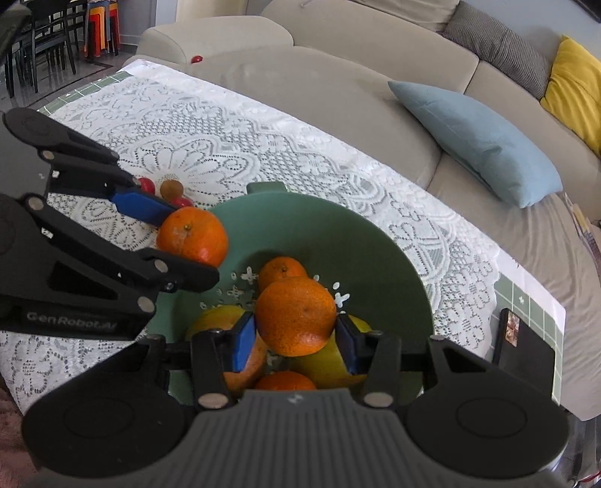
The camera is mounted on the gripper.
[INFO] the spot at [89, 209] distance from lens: 0.275 m.
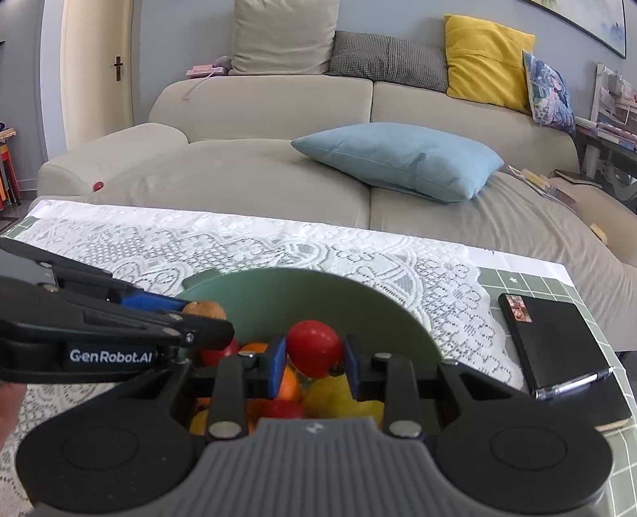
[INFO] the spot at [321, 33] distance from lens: 1.029 m.
